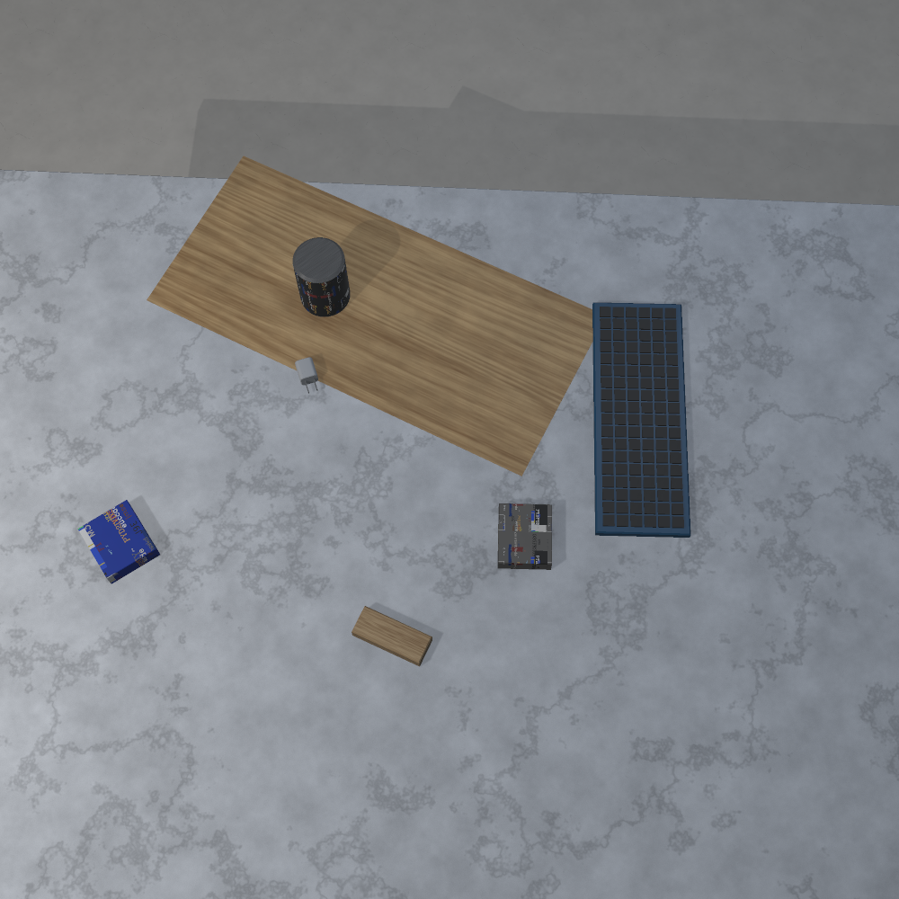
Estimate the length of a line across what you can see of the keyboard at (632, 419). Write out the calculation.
Real size ≈ 12.9 cm
Edges: (594, 420), (685, 419)
Size in the image = √((685 − 594)² + (420 − 419)²) = 91 px
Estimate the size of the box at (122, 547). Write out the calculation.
Real size ≈ 9.0 cm
Edges: (102, 514), (135, 569)
Size in the image = √((135 − 102)² + (569 − 514)²) = 64 px
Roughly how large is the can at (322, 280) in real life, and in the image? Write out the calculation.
Real size ≈ 12.0 cm
Edges: (315, 237), (328, 315)
Size in the image = √((328 − 315)² + (315 − 237)²) = 79 px
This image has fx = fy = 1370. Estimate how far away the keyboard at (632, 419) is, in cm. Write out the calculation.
Distance from the camera = focal length × real size / size in the image = 1370 × 12.9 / 91 = 194.2 cm
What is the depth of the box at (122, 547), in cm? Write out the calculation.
Distance from the camera = focal length × real size / size in the image = 1370 × 9.0 / 64 = 192.7 cm
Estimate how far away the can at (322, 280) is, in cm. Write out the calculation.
Distance from the camera = focal length × real size / size in the image = 1370 × 12.0 / 79 = 208.1 cm
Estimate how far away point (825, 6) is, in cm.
301.0
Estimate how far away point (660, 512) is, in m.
1.878
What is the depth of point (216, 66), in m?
2.964
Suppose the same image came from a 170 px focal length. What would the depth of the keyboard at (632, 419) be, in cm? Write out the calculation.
Distance from the camera = focal length × real size / size in the image = 170 × 12.9 / 91 = 24.1 cm
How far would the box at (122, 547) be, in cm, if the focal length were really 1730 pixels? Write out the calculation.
Distance from the camera = focal length × real size / size in the image = 1730 × 9.0 / 64 = 243.3 cm
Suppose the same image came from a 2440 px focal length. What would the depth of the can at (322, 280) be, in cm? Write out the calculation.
Distance from the camera = focal length × real size / size in the image = 2440 × 12.0 / 79 = 370.6 cm
